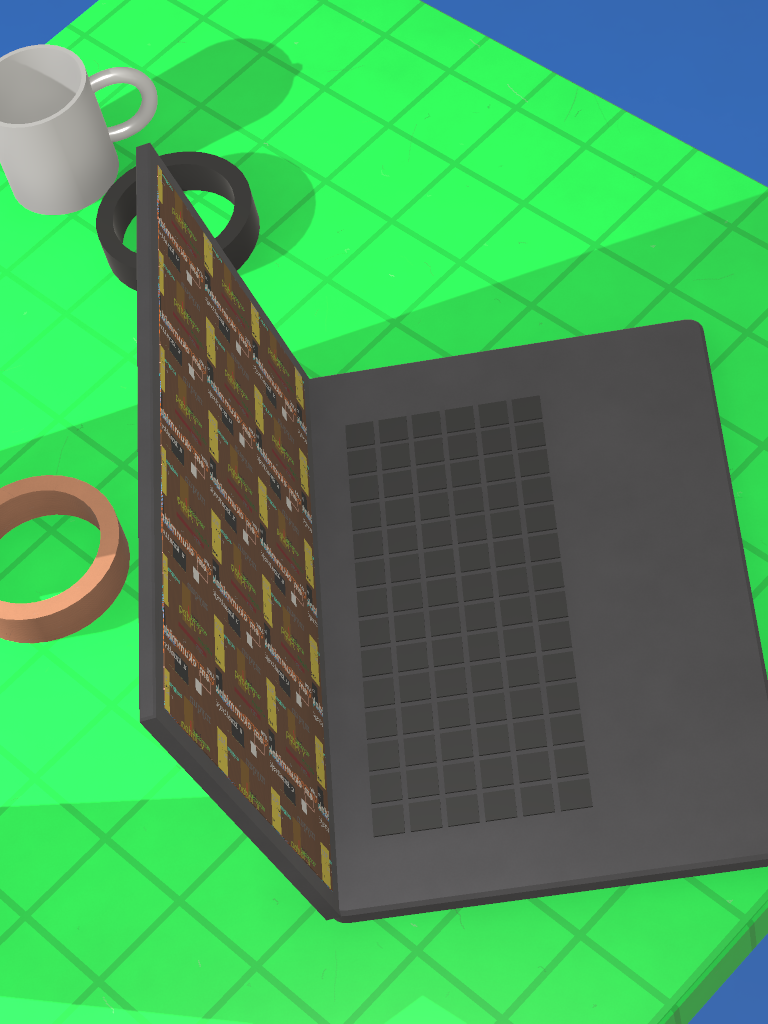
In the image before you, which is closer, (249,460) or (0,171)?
(249,460)

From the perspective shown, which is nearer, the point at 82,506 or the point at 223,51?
the point at 82,506

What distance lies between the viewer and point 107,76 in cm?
151.2

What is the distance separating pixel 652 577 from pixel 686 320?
175mm

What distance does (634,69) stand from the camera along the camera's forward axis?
2.472 metres

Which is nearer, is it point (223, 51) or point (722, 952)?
point (722, 952)

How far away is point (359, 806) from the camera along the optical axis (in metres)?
1.253

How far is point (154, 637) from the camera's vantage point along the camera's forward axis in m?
1.084

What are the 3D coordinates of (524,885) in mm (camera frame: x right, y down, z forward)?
(69, 183, 1212)

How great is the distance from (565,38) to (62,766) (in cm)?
139.7

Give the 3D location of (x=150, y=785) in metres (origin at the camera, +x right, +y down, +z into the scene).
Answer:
(-0.122, 0.143, 1.296)

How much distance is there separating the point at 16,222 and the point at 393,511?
0.356 metres

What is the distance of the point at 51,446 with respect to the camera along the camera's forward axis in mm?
1440

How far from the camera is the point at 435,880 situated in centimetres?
122.2

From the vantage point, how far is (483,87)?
1.550 m

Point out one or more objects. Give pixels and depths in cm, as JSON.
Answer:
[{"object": "laptop", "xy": [441, 600], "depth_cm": 131.6}]

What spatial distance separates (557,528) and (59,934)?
0.339 meters

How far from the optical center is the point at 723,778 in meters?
1.228
